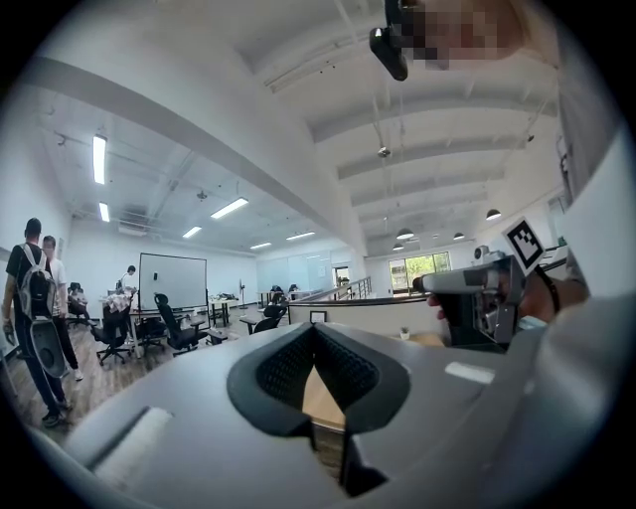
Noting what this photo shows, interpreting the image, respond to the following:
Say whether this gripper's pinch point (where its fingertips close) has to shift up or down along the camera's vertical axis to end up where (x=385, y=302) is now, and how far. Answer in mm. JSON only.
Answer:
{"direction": "down", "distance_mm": 336}

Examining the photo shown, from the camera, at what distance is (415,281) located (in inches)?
7.16

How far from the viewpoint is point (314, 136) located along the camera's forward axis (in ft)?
7.725

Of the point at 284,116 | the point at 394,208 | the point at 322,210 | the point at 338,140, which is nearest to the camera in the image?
the point at 284,116

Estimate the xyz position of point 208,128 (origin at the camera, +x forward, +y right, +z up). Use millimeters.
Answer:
(671, -692, 800)

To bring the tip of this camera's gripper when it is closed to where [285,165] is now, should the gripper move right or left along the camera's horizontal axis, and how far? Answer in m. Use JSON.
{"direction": "left", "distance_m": 0.339}

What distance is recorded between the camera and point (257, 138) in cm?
110.8

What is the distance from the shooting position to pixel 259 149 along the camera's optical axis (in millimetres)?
1134

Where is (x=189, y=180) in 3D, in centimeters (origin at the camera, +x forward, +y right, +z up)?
(278.9, -307.2, 175.6)

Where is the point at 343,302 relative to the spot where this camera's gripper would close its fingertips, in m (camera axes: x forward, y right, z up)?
(1.118, 0.228, -0.376)

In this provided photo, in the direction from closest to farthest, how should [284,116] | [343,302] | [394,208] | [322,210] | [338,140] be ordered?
[343,302], [284,116], [322,210], [338,140], [394,208]

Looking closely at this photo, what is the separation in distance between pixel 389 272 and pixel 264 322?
617.6 cm

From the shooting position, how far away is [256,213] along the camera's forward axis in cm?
511.3

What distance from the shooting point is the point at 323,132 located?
7.504ft

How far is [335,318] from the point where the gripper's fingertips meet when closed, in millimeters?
1201

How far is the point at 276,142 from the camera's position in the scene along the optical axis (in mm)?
1375

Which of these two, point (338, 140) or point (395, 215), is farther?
point (395, 215)

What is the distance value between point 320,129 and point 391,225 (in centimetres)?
533.9

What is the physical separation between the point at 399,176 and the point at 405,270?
4039mm

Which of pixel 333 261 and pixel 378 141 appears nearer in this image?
pixel 378 141

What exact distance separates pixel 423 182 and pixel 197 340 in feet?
22.845

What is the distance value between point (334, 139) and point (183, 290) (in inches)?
159.59

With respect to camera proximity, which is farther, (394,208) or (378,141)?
(394,208)

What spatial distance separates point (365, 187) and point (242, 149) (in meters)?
4.239

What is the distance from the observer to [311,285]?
6.331 metres

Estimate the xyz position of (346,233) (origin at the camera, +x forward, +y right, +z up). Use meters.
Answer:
(3.781, 0.787, 0.500)

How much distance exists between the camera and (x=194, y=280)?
230.8cm
